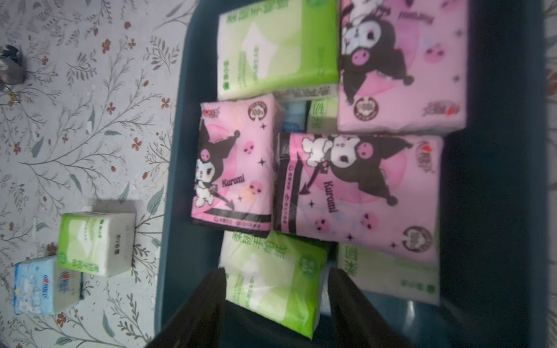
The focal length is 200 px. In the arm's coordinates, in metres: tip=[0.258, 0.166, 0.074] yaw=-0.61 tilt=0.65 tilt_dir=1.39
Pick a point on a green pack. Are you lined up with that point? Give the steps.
Green pack: pixel (271, 289)
Spot straight below the gripper: (291, 261)
Gap right in the image ≈ -0.012 m
Gap up in the image ≈ -0.017 m
Image right, in the arm's axes = (cos(yaw), sin(yaw)) = (cos(-0.61), sin(-0.61)) = (0.820, -0.573)
Image up, in the arm's axes = (-sin(yaw), cos(yaw)) = (0.573, 0.820)
Move = gap right * image right + gap up * image up = -0.012 * (0.820, -0.573) + (-0.017) * (0.573, 0.820) = (-0.020, -0.007) m
Goal = tip + move = (0.258, 0.166) + (-0.020, -0.007) = (0.238, 0.159) m
Length of the move = sqrt((-0.020)^2 + (-0.007)^2) = 0.021 m
Lined up (within 0.02 m)? 0.021 >= 0.02, so no
